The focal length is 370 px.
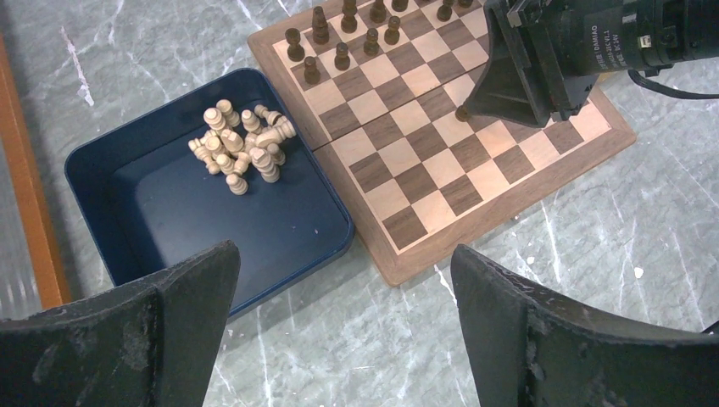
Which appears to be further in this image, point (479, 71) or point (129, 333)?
point (479, 71)

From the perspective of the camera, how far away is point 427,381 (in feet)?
1.053

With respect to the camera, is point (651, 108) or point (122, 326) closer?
point (122, 326)

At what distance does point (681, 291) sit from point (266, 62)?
18.14 inches

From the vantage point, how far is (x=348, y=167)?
339 mm

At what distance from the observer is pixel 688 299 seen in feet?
1.137

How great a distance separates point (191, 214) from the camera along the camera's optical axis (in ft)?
1.137

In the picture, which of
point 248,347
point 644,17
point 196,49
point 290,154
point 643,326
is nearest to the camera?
point 643,326

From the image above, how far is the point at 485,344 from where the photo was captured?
10.8 cm

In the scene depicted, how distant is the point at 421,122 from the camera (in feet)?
1.156

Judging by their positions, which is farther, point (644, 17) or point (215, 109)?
point (215, 109)

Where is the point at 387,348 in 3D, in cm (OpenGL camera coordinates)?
(2.6, -12.8, -32.6)

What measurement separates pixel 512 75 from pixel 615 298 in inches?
9.47

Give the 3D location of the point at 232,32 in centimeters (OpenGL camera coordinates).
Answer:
(-13.7, 18.9, -39.8)

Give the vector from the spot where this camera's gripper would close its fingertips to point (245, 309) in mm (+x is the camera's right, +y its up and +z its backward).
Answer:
(-82, -63, -136)

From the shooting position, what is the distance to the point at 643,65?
20.4 cm

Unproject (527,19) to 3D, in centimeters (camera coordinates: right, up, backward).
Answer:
(9.7, 10.6, -20.7)

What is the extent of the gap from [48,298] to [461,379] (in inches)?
14.15

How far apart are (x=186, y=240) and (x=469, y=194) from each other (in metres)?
0.267

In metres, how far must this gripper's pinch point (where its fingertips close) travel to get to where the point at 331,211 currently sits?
0.203

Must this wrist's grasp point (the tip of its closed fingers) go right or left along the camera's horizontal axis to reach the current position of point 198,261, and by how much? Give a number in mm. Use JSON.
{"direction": "left", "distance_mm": 45}

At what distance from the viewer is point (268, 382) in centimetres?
31.6

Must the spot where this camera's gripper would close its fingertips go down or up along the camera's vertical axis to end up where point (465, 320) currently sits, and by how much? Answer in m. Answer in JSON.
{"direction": "down", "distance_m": 0.023}

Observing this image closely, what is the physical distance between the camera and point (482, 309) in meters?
0.110

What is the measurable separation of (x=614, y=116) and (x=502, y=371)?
0.370 meters

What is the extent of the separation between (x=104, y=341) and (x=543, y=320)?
0.088 meters

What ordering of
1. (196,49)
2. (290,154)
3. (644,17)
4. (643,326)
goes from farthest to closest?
(196,49), (290,154), (644,17), (643,326)
